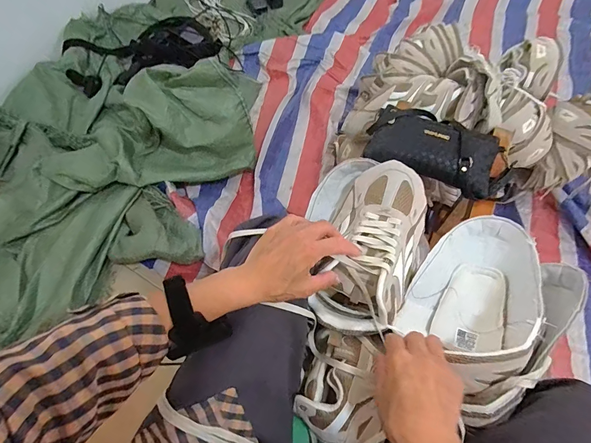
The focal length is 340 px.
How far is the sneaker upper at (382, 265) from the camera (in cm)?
45.5
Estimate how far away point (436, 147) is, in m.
0.573
